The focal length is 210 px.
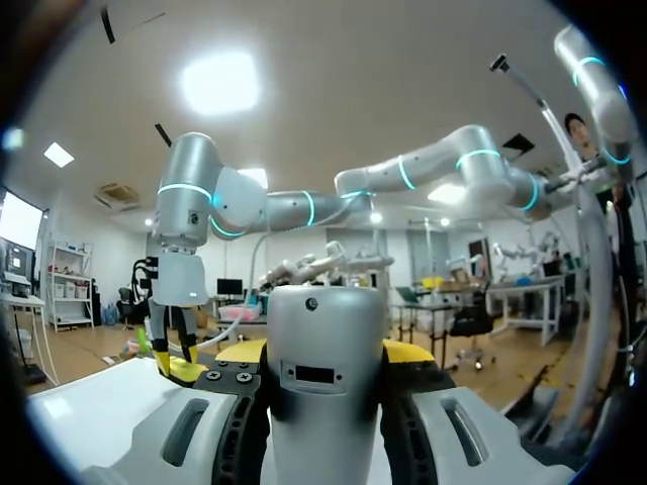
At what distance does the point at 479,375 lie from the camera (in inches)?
54.80

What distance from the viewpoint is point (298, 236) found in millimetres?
4889

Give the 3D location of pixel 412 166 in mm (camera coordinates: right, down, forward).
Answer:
(214, -212, 485)

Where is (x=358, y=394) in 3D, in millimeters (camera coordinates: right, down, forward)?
(12, 56, 69)

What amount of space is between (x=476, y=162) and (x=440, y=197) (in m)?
4.15

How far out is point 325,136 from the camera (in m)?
2.28

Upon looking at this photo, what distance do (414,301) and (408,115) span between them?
202.2 centimetres

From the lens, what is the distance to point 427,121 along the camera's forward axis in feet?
6.34

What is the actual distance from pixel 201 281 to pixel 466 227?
5.82 meters

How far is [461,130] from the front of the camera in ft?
1.23

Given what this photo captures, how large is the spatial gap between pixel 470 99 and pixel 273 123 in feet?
7.08

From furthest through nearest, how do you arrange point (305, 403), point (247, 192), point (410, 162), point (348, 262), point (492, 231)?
point (492, 231)
point (348, 262)
point (410, 162)
point (247, 192)
point (305, 403)

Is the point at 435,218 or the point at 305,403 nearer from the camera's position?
the point at 305,403

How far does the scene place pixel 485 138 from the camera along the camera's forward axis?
34.2 centimetres

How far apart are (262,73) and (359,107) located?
40.12 inches

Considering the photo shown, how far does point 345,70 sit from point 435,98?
95.9 cm

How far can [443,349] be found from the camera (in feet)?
5.56

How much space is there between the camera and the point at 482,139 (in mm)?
344

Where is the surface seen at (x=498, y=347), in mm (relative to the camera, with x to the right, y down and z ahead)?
(2189, 1251, 1885)

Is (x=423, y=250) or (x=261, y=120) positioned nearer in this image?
(x=261, y=120)

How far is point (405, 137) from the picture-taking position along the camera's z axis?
226.8 cm

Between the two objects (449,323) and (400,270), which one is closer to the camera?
(449,323)

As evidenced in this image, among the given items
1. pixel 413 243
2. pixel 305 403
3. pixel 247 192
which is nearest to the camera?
pixel 305 403
